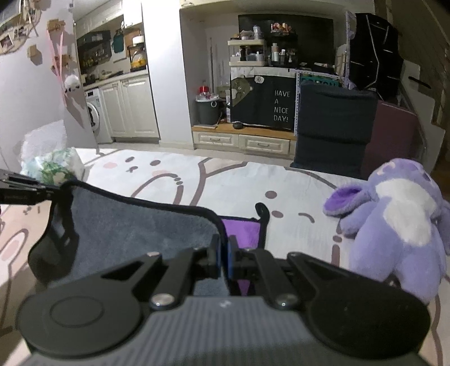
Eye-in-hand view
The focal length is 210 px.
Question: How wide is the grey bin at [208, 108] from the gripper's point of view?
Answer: Best guess: 21.7 centimeters.

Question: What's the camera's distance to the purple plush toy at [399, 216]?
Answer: Close to 18.4 centimeters.

